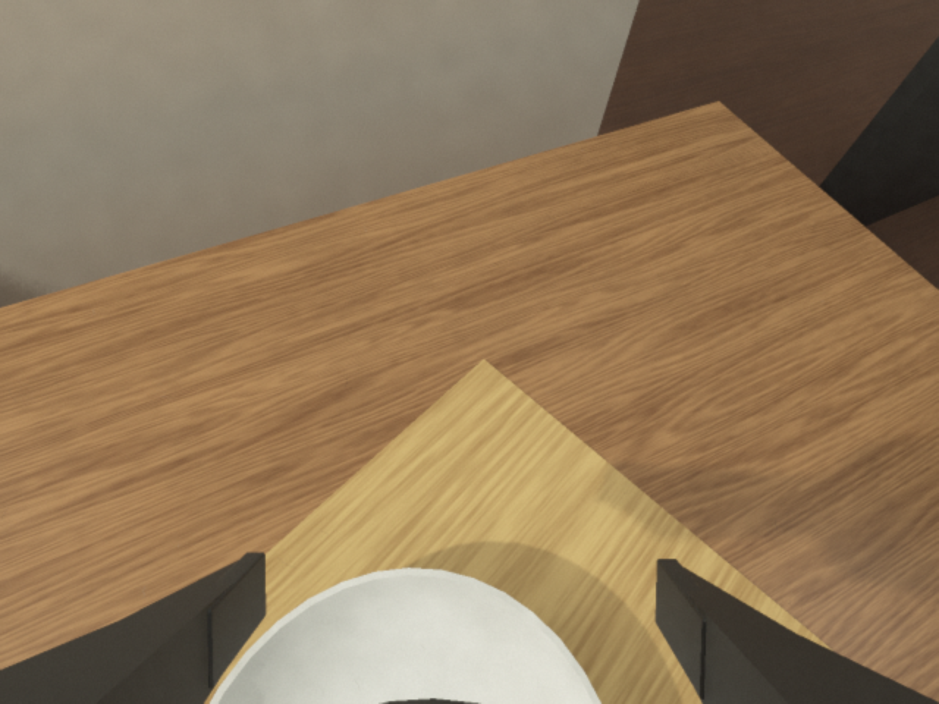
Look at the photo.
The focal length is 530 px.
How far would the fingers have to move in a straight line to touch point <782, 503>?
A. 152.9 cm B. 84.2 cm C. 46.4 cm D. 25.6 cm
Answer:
D. 25.6 cm
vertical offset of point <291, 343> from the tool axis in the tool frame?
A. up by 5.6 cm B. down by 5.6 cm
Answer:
A. up by 5.6 cm
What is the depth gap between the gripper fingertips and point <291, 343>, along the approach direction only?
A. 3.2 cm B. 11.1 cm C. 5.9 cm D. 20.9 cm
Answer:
D. 20.9 cm
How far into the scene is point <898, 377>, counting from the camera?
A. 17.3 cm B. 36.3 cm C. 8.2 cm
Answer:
B. 36.3 cm
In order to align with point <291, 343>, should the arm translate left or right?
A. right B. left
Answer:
B. left
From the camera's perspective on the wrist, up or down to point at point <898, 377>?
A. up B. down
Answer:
A. up
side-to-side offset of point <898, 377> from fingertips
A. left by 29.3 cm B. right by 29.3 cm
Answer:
B. right by 29.3 cm
